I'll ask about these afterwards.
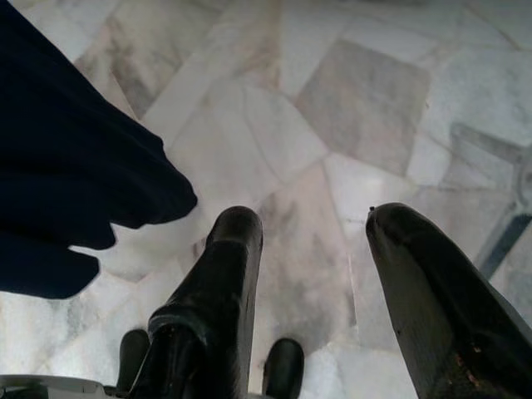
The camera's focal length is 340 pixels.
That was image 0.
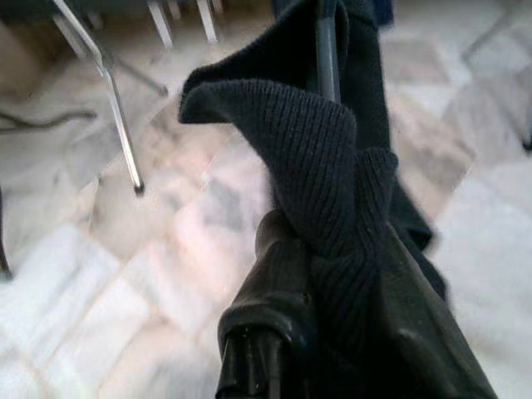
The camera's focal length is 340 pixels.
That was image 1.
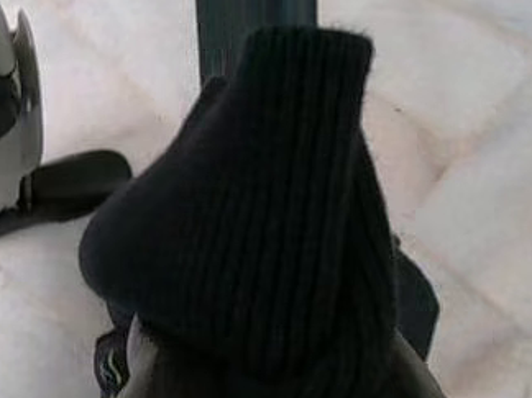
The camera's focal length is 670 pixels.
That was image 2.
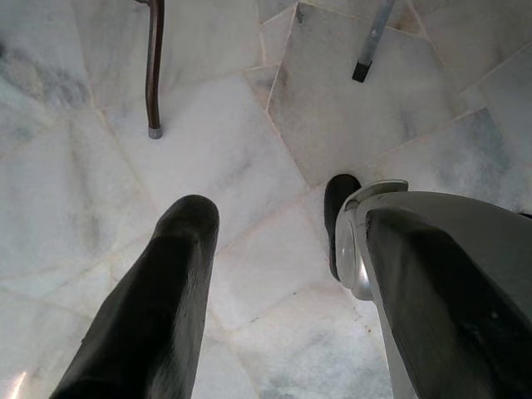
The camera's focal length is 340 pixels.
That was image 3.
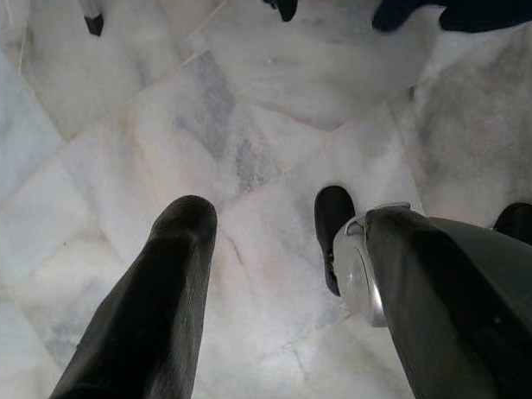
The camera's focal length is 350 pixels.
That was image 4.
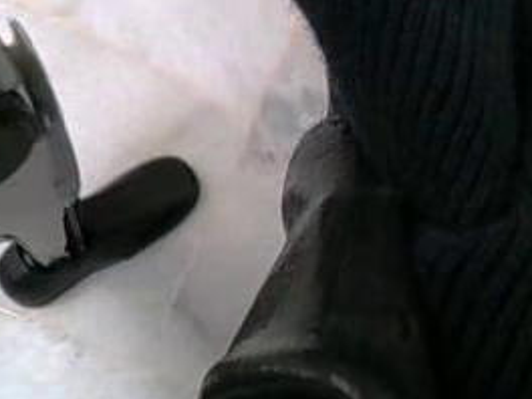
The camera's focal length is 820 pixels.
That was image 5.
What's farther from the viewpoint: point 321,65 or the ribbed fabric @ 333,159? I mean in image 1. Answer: point 321,65
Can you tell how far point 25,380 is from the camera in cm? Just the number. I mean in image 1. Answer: 72.0
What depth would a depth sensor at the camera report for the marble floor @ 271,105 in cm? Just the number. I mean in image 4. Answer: 61.8
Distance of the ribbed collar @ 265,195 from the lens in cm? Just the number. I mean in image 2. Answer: 6.2
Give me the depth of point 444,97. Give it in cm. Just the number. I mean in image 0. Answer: 73.1
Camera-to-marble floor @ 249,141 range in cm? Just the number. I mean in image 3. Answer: 62.3
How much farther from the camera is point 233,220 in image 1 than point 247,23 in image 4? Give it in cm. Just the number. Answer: 25.7
